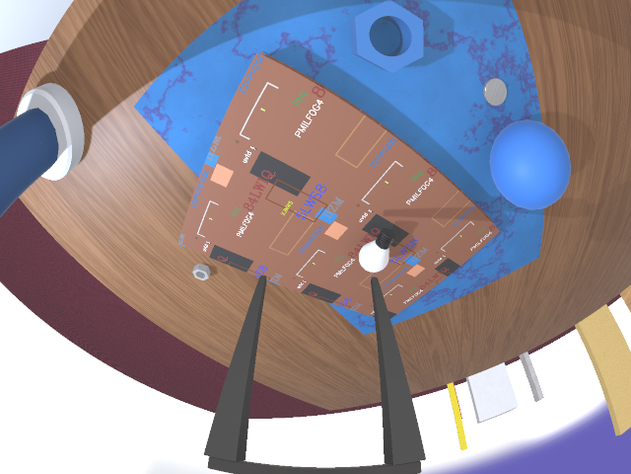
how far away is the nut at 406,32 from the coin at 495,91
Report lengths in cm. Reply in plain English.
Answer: The straight-line distance between the coin at 495,91 and the nut at 406,32 is 8.4 centimetres.
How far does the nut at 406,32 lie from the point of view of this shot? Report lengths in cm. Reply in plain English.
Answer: The camera depth at the nut at 406,32 is 11.1 centimetres.
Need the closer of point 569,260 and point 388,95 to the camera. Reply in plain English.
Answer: In the comparison between point 569,260 and point 388,95, the closer to the camera is point 388,95.
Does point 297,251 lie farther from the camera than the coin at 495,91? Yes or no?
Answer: yes
